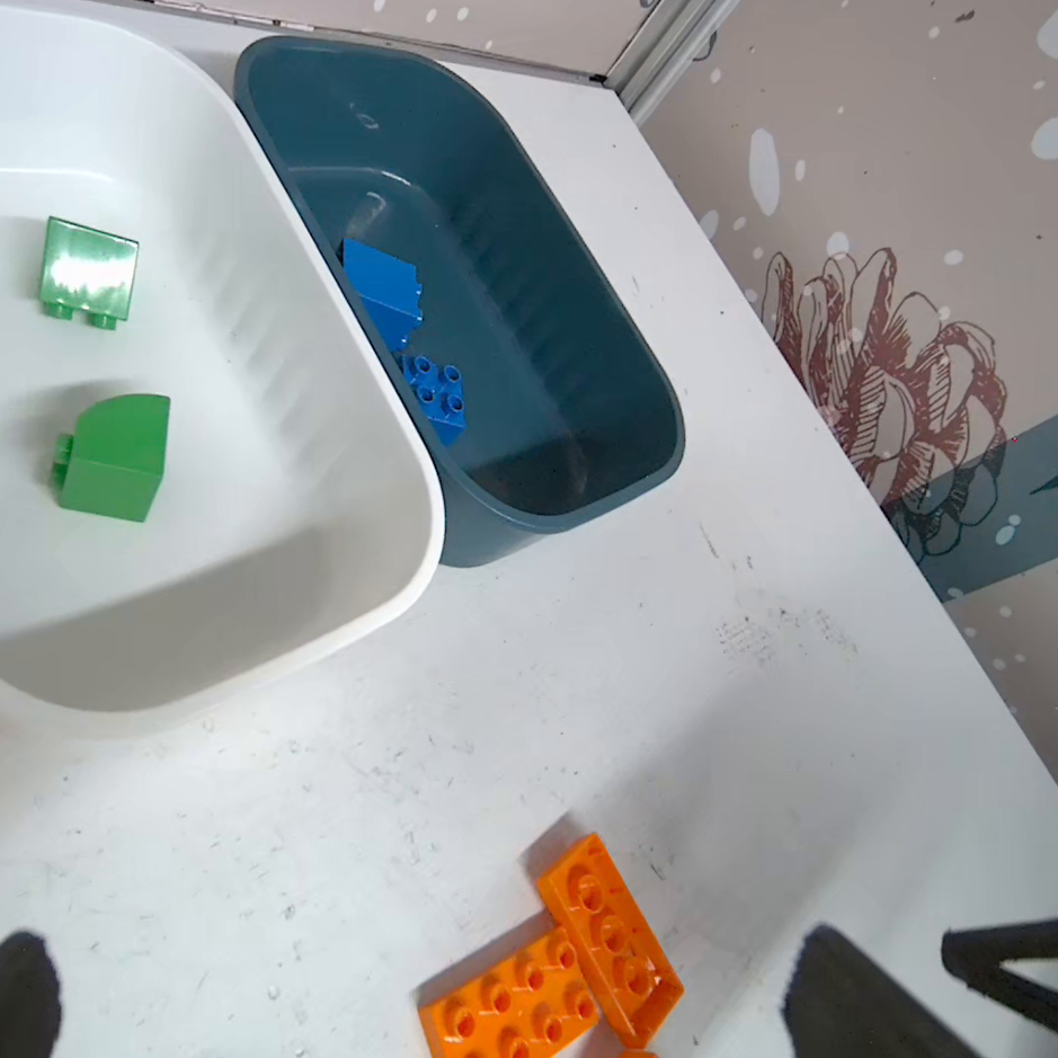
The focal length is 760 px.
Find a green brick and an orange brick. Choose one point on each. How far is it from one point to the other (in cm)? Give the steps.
Green brick: pixel (110, 458), depth ≈ 24.7 cm
Orange brick: pixel (508, 1021), depth ≈ 26.0 cm
Offset across the image ≈ 22.2 cm
Depth offset = 26.0 − 24.7 = 1.3 cm
Total distance = √(offset across the image² + depth offset²) = √(22.2² + 1.3²) = 22.2 cm
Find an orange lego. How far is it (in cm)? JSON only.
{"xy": [592, 904], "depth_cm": 29.7}
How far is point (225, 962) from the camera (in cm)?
23.4
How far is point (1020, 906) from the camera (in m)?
0.452
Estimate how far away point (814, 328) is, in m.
0.649
